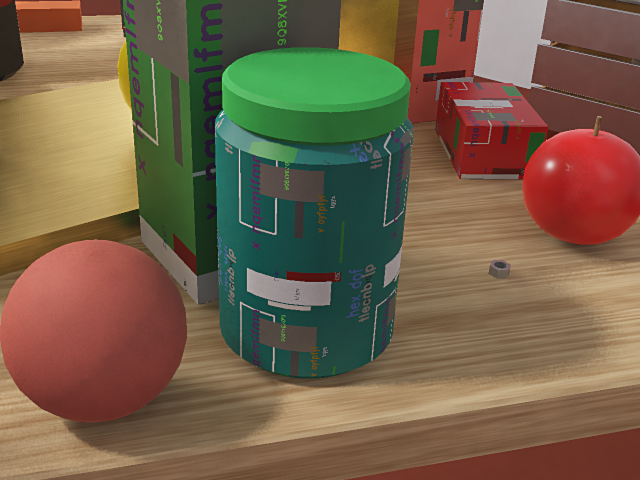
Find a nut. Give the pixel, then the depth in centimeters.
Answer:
[499,269], 40.7 centimeters

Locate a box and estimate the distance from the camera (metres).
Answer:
(488, 129), 0.493 metres

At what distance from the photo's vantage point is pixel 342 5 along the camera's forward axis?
515 mm

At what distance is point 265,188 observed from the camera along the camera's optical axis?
29.0 centimetres

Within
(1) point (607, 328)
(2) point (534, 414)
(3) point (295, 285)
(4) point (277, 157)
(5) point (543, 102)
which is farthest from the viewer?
(5) point (543, 102)

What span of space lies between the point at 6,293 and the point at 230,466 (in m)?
0.148

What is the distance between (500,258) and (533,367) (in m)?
0.091

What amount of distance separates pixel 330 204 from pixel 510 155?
246 mm

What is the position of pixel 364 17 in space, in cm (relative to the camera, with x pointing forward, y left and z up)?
(50.2, -2.7, 13.7)

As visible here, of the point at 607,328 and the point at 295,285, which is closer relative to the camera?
the point at 295,285

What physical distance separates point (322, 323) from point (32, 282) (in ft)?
0.351

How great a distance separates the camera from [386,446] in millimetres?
322

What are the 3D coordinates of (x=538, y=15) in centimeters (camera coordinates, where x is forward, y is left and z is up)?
(278.9, -74.7, 76.8)

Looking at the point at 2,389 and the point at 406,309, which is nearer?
the point at 2,389

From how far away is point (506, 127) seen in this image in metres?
0.493

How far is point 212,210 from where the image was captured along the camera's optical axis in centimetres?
35.7

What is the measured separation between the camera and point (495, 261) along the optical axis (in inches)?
16.27

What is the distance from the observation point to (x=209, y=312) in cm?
37.3

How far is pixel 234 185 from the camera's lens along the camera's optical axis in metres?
0.299
